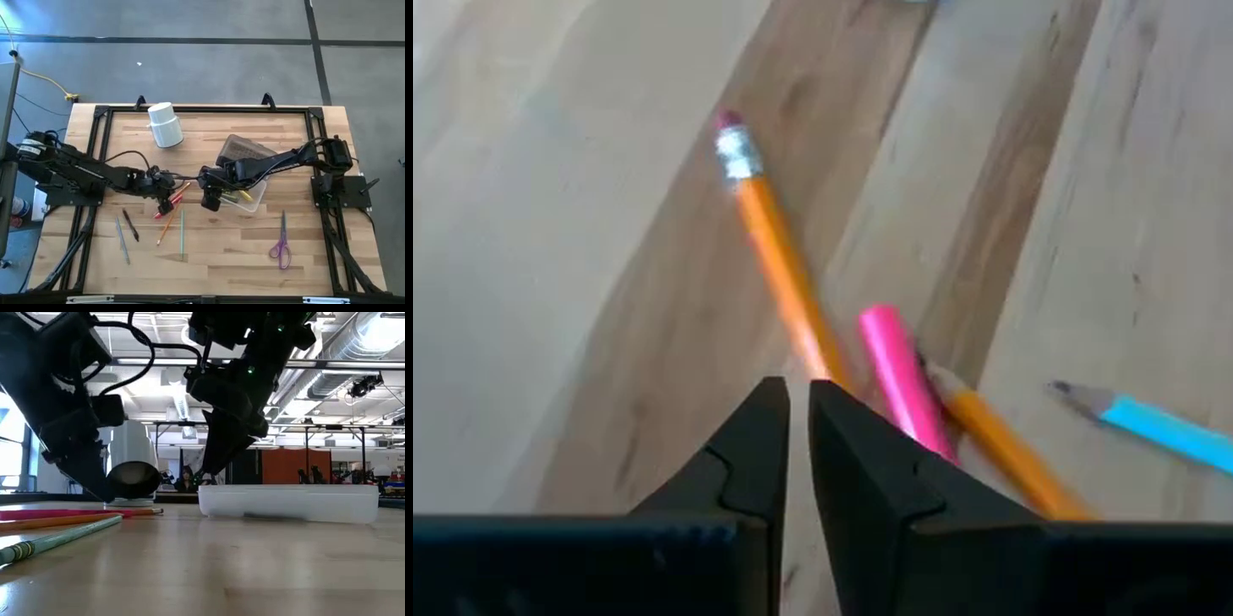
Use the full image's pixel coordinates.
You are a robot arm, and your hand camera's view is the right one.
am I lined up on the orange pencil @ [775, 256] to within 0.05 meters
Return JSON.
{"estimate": true}
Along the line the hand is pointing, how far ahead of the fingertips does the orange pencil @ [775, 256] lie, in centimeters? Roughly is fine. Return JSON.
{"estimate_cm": 3}
